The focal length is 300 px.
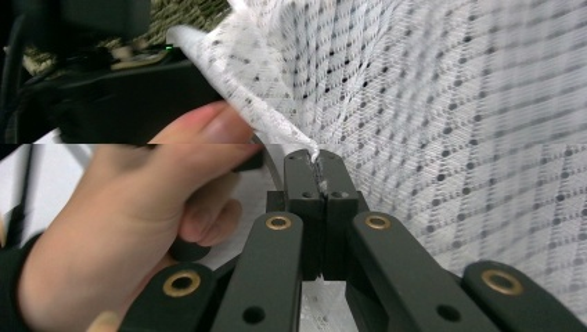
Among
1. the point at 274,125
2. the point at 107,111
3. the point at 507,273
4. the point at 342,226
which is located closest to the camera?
the point at 507,273

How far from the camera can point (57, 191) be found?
0.347m

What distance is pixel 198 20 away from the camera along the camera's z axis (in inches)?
11.66

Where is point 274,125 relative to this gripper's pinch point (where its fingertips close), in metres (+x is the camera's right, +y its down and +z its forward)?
(-0.017, -0.025, 0.025)

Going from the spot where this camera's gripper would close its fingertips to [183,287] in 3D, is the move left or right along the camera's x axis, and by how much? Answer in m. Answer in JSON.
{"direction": "left", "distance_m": 0.031}

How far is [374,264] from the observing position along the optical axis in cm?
6.0

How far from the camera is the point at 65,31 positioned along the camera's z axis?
114 millimetres

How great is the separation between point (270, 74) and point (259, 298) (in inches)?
4.52

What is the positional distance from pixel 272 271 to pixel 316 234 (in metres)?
0.028

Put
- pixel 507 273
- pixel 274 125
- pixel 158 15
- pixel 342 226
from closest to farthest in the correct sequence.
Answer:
1. pixel 507 273
2. pixel 342 226
3. pixel 274 125
4. pixel 158 15

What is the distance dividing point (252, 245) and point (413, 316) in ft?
0.110

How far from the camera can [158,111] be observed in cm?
12.1

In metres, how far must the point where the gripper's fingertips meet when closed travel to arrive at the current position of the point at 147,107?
0.073

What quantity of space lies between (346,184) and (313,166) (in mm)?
24

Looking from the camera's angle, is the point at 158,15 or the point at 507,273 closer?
the point at 507,273

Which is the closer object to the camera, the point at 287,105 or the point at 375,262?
the point at 375,262

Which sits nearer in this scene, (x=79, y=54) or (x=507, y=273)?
(x=507, y=273)

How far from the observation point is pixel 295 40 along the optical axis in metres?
0.145

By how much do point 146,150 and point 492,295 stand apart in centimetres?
11.9

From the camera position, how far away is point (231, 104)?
0.126 m

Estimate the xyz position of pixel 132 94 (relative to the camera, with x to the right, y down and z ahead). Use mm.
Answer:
(-62, -27, 115)

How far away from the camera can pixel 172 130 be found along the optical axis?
0.393 feet

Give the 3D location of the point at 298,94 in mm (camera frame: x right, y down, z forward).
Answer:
(3, -35, 151)

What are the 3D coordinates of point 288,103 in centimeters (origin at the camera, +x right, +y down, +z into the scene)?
(-0.2, -3.1, 15.0)

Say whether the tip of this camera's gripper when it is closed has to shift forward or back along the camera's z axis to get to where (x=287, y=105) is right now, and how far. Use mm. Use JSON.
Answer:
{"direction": "forward", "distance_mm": 38}

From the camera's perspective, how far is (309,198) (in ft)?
0.267

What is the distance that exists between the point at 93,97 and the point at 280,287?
103mm
